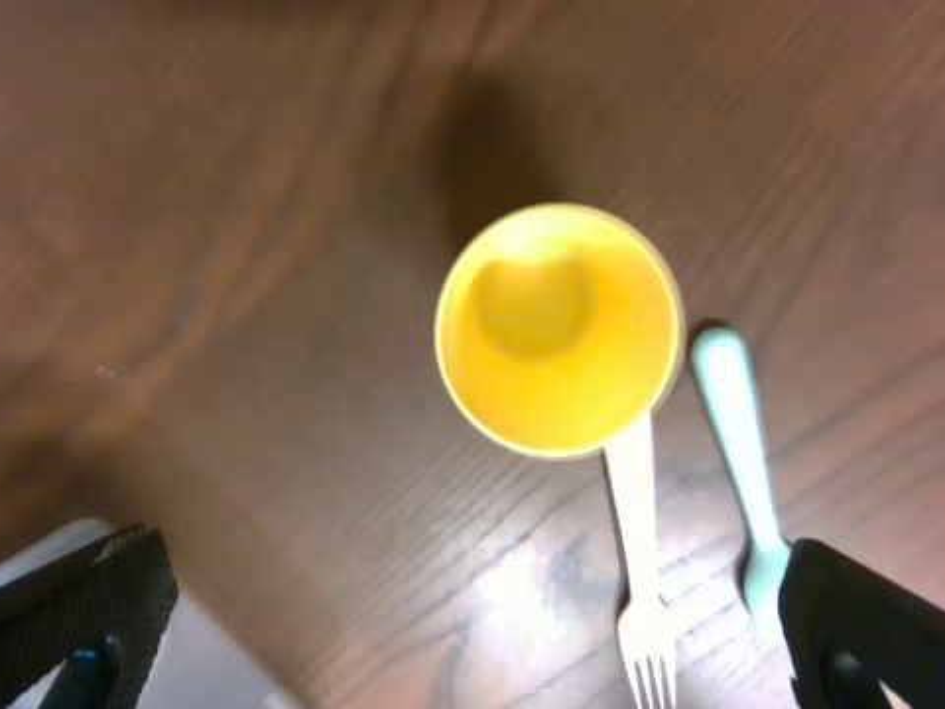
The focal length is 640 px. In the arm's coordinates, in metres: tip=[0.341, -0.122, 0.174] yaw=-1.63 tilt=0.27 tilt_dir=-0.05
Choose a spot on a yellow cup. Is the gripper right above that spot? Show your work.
Yellow cup: at (558, 327)
Spot straight below the gripper: (469, 409)
Offset right in the picture: about 0.037 m
Offset up in the picture: about 0.016 m
Picture right, in the arm's axes = (cos(yaw), sin(yaw)) = (cos(-1.63), sin(-1.63)) = (-0.059, -0.998)
Picture up, in the arm's axes = (-sin(yaw), cos(yaw)) = (0.998, -0.059)
Move = offset right * picture right + offset up * picture up = 0.037 * (-0.059, -0.998) + 0.016 * (0.998, -0.059) = (0.014, -0.038) m
New position = tip + move = (0.341, -0.122) + (0.014, -0.038) = (0.355, -0.160) m
Length of the move = sqrt(0.014^2 + (-0.038)^2) = 0.040 m
Lined up (within 0.02 m)? 0.040 >= 0.02, so no
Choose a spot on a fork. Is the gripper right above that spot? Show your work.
Fork: at (644, 627)
Spot straight below the gripper: (469, 409)
Offset right in the picture: about 0.083 m
Offset up in the picture: about -0.126 m
Picture right, in the arm's axes = (cos(yaw), sin(yaw)) = (cos(-1.63), sin(-1.63)) = (-0.059, -0.998)
Picture up, in the arm's axes = (-sin(yaw), cos(yaw)) = (0.998, -0.059)
Move = offset right * picture right + offset up * picture up = 0.083 * (-0.059, -0.998) + (-0.126) * (0.998, -0.059) = (-0.131, -0.075) m
New position = tip + move = (0.341, -0.122) + (-0.131, -0.075) = (0.210, -0.197) m
Length of the move = sqrt((-0.131)^2 + (-0.075)^2) = 0.151 m
Lined up (within 0.02 m)? 0.151 >= 0.02, so no
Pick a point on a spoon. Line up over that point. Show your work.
Spoon: at (719, 351)
Spot straight below the gripper: (469, 409)
Offset right in the picture: about 0.106 m
Offset up in the picture: about 0.007 m
Picture right, in the arm's axes = (cos(yaw), sin(yaw)) = (cos(-1.63), sin(-1.63)) = (-0.059, -0.998)
Picture up, in the arm's axes = (-sin(yaw), cos(yaw)) = (0.998, -0.059)
Move = offset right * picture right + offset up * picture up = 0.106 * (-0.059, -0.998) + 0.007 * (0.998, -0.059) = (0.001, -0.106) m
New position = tip + move = (0.341, -0.122) + (0.001, -0.106) = (0.342, -0.228) m
Length of the move = sqrt(0.001^2 + (-0.106)^2) = 0.106 m
Lined up before moving (within 0.02 m)? 0.106 >= 0.02, so no
